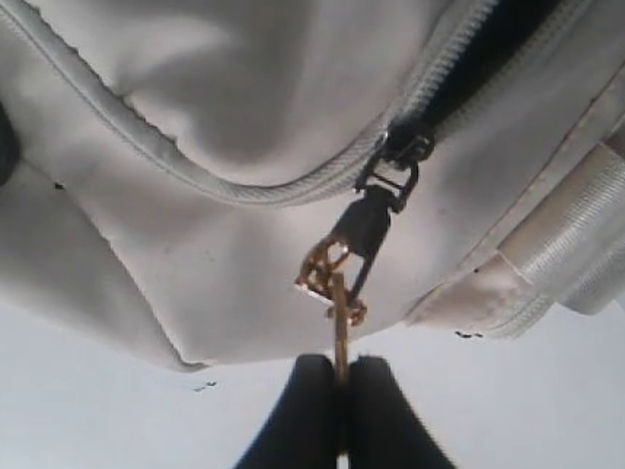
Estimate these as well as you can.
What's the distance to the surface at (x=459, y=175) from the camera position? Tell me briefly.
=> 0.176m.
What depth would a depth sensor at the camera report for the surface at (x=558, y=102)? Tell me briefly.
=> About 0.171m.
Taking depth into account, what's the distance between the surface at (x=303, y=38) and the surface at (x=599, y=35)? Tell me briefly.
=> Approximately 0.068m.
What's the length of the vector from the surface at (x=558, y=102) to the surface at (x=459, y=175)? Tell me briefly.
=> Approximately 0.029m.
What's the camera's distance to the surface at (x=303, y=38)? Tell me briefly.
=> 0.159m, roughly.
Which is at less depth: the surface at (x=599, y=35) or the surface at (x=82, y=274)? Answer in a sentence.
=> The surface at (x=599, y=35) is closest.
